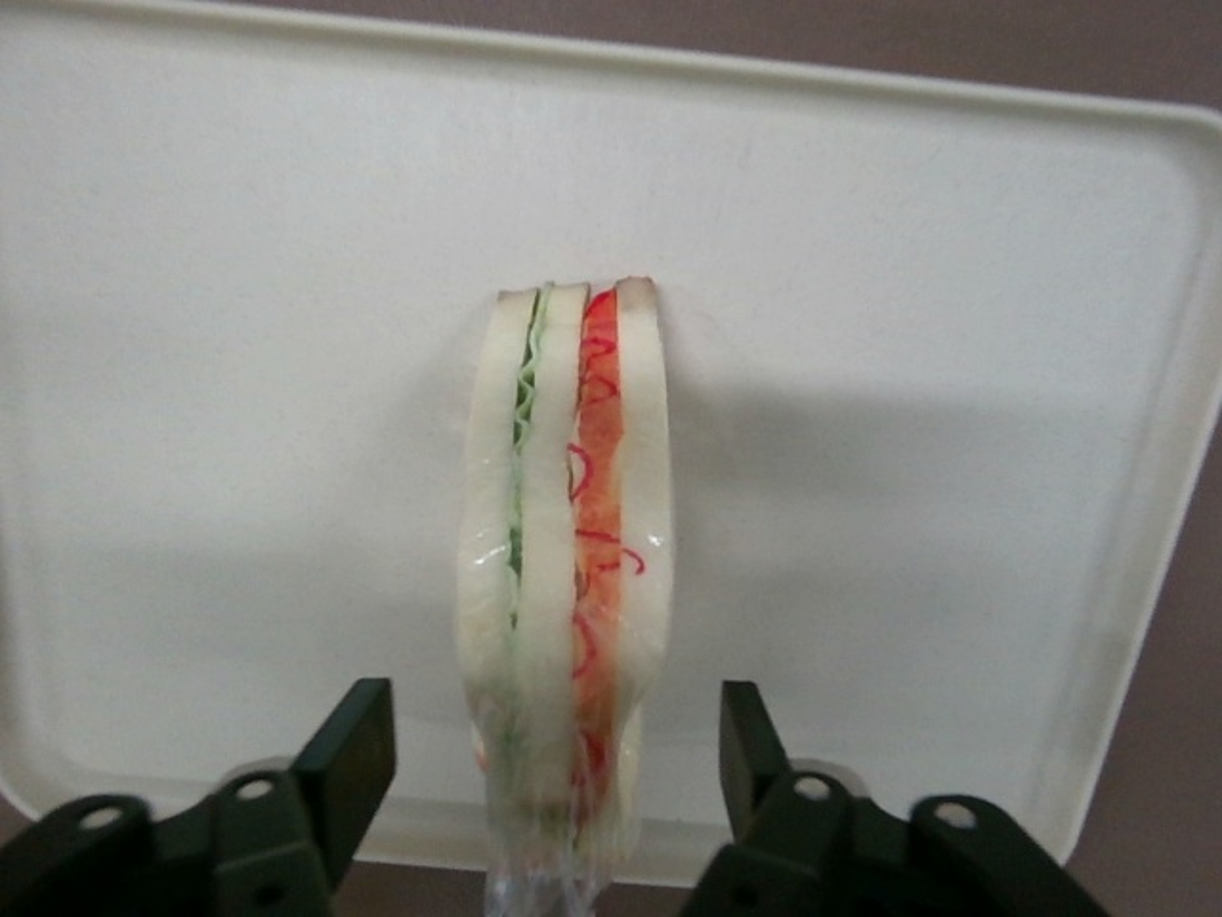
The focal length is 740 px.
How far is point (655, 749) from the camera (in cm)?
26.0
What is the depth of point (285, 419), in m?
0.23
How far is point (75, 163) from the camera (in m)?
0.21
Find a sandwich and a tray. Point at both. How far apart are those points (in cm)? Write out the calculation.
Sandwich: pixel (568, 572), depth ≈ 16.0 cm
Tray: pixel (919, 287), depth ≈ 21.5 cm
Offset across the image ≈ 12.4 cm
Depth offset = 21.5 − 16.0 = 5.5 cm
Straight-line distance = √(offset across the image² + depth offset²) = √(12.4² + 5.5²) = 13.6 cm
